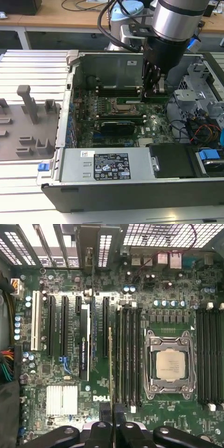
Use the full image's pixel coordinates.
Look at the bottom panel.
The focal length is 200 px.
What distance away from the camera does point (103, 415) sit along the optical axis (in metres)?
0.140

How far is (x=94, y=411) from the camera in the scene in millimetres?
289

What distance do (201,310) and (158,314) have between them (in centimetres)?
6.5

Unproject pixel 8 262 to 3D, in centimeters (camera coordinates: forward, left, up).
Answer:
(26.6, 14.5, 10.3)

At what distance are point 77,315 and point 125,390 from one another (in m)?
0.131

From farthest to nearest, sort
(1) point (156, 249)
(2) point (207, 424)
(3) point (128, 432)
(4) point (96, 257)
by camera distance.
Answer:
1. (2) point (207, 424)
2. (1) point (156, 249)
3. (4) point (96, 257)
4. (3) point (128, 432)

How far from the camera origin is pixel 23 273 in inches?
11.46

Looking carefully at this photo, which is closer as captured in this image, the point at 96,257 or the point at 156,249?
the point at 96,257

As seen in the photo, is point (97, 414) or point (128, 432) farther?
point (97, 414)

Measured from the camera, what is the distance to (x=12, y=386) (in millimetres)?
238

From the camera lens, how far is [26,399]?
28.0cm

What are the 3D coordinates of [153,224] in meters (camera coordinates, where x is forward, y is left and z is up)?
(0.225, -0.047, 0.125)

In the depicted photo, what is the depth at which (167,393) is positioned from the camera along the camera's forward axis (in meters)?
0.301

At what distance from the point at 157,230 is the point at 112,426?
22.0 cm

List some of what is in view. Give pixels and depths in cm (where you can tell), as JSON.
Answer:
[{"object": "motherboard", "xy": [90, 283]}, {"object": "processor", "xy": [170, 365], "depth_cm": 29.8}]

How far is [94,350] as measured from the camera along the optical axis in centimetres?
29.4

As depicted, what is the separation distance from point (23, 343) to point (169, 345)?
8.42 inches

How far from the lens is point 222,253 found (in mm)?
270
